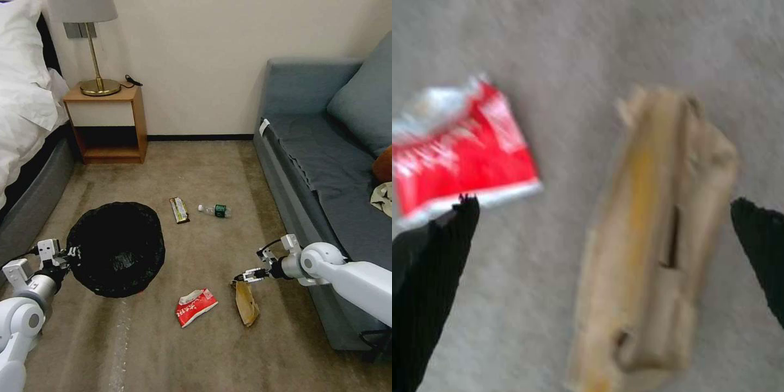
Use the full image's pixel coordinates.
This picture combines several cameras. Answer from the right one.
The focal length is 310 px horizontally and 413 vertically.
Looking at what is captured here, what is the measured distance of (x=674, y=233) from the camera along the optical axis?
0.220 m

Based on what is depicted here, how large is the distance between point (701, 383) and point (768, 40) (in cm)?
20.4

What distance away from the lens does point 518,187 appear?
0.289 m

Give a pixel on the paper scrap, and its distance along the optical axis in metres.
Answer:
(651, 247), 0.204 metres

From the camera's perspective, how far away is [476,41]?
32.2 cm

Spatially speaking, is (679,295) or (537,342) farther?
(537,342)

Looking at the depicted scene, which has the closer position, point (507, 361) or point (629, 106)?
point (629, 106)

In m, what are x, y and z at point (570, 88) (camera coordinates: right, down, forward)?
(-0.016, -0.073, 0.287)

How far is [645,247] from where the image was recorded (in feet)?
0.673

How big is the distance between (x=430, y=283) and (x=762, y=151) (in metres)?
0.235

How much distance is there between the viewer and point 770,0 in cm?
23.9

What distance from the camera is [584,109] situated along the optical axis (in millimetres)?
282

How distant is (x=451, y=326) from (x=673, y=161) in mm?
261

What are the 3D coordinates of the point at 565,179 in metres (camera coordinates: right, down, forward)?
(-0.021, -0.011, 0.286)

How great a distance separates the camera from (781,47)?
23.6 cm

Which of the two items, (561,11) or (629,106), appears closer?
(629,106)

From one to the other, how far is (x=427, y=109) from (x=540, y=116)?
11.8cm

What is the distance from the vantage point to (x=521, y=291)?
0.296 m
